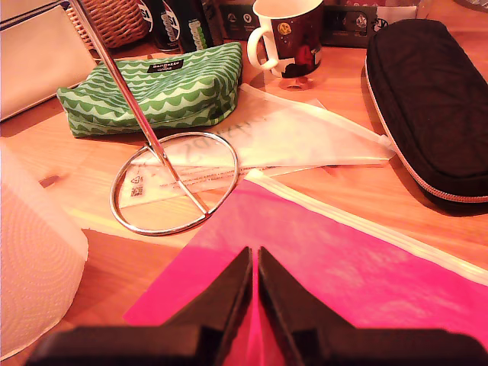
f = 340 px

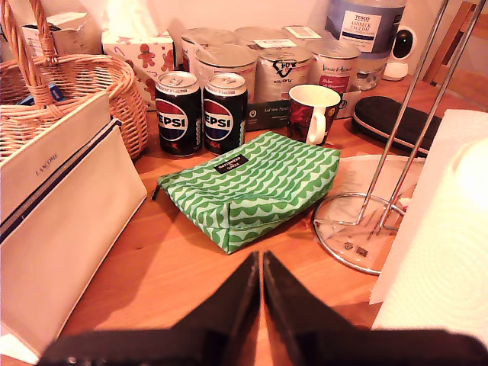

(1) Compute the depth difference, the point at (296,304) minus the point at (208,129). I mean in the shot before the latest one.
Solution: -319 millimetres
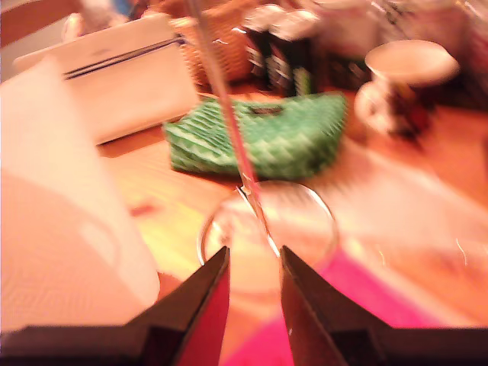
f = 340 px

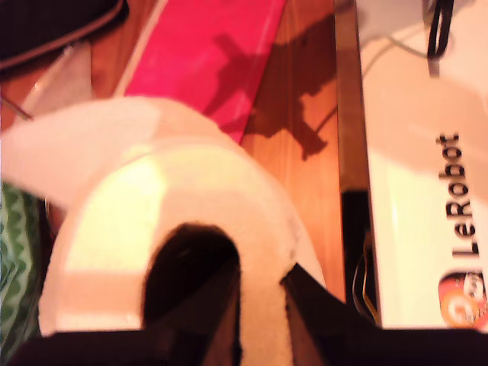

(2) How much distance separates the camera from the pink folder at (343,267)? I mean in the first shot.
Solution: 263 millimetres
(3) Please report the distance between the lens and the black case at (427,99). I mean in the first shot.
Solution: 303 millimetres
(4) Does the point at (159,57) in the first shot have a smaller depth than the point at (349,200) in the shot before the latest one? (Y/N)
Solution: N
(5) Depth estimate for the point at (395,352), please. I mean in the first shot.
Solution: 52 millimetres
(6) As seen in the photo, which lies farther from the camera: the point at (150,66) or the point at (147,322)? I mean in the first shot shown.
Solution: the point at (150,66)
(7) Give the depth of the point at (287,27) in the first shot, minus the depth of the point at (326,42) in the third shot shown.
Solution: -91 millimetres
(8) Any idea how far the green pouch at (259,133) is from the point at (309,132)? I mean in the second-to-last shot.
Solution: 71 millimetres
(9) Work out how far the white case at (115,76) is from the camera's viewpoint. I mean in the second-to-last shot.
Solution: 506 millimetres
